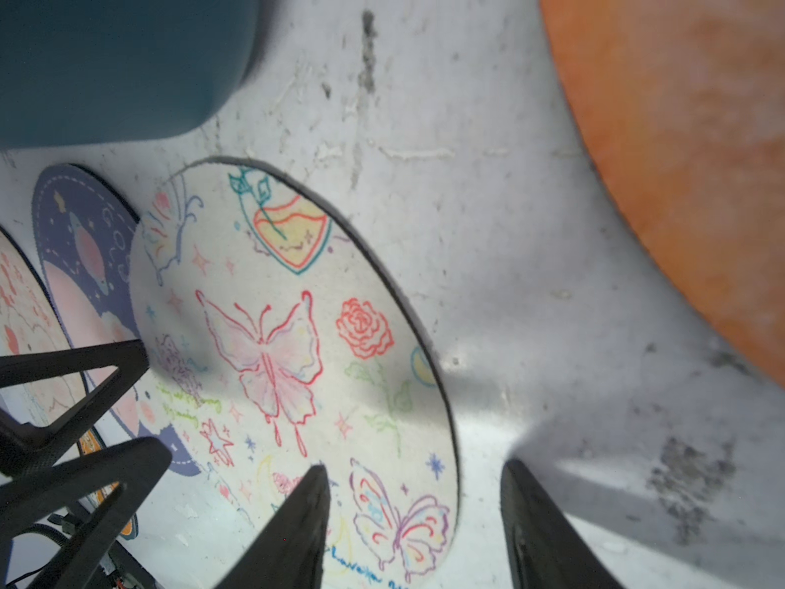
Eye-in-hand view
> The floral coaster at pixel <291, 367> closer than 0.11 m to the fingertips?
[A] Yes
[B] No
[A]
> Relative to the gripper's current aim, how far over and up or down is the blue cartoon coaster at pixel <86, 224>?
[A] right: 0.17 m, then down: 0.04 m
[B] right: 0.17 m, then up: 0.04 m
[C] left: 0.17 m, then up: 0.04 m
[D] left: 0.17 m, then down: 0.04 m
[C]
> How far does the hand need to go straight ahead to be even with the blue cartoon coaster at pixel <86, 224>?
[A] 0.06 m
[B] 0.11 m
[B]
